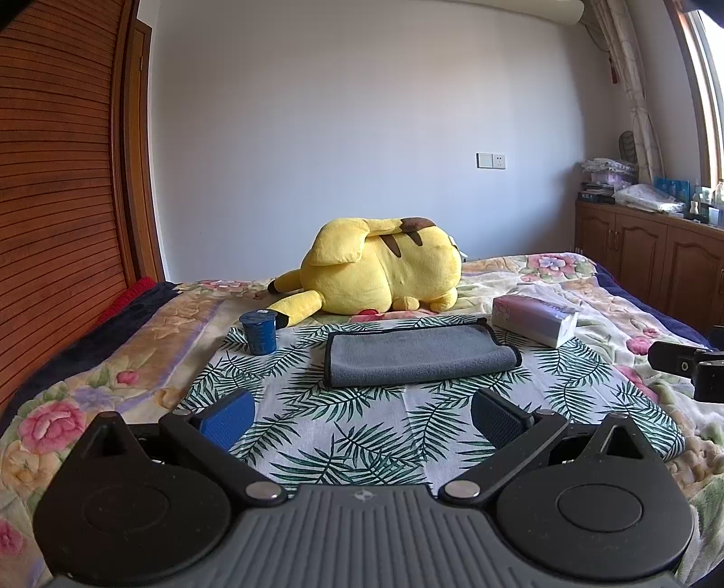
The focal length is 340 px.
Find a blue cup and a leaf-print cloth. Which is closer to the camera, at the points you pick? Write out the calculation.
Blue cup: pixel (259, 333), depth ~ 54.5 cm
Leaf-print cloth: pixel (362, 434), depth ~ 36.5 cm
Depths: 36.5 < 54.5
Closer: leaf-print cloth
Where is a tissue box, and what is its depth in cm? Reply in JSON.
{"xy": [534, 319], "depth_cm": 54.3}
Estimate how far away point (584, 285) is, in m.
0.862
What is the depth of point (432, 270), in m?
0.753
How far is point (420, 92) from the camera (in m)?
1.462
